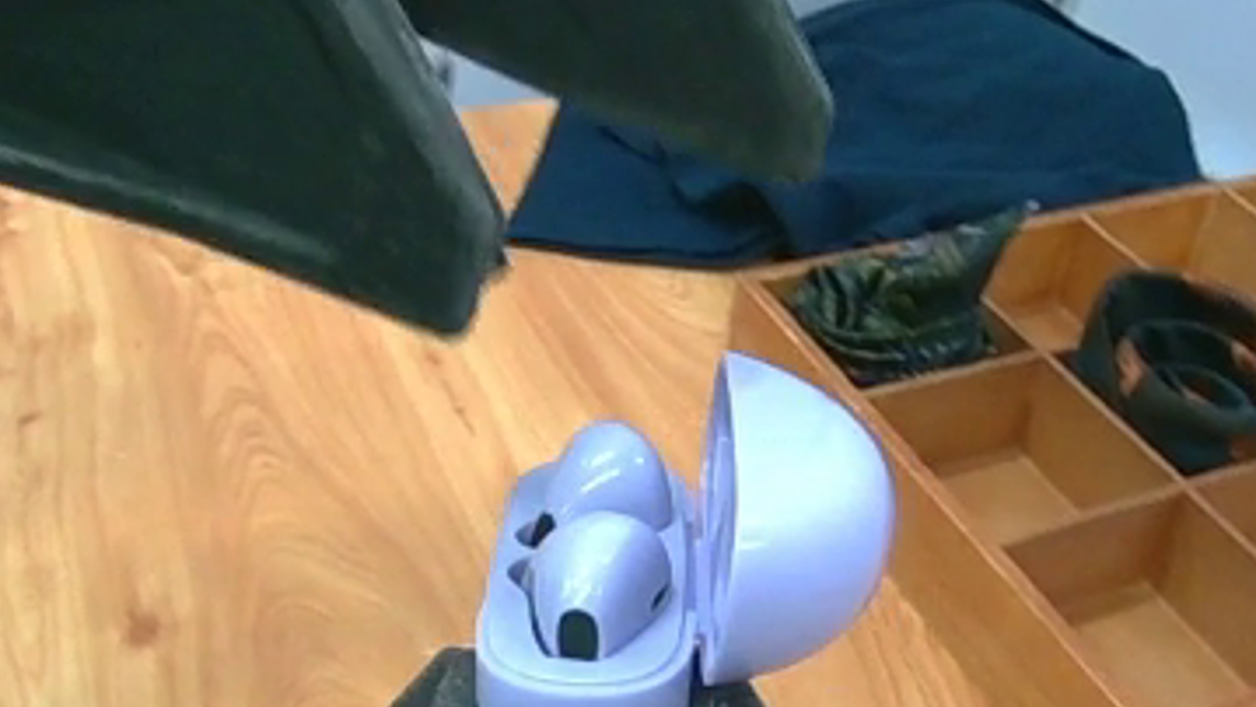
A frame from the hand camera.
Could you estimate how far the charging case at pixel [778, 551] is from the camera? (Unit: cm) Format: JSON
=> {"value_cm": 11.7}
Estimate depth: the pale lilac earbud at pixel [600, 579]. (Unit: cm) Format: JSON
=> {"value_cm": 12.3}
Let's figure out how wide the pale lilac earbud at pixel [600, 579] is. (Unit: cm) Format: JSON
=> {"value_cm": 1.3}
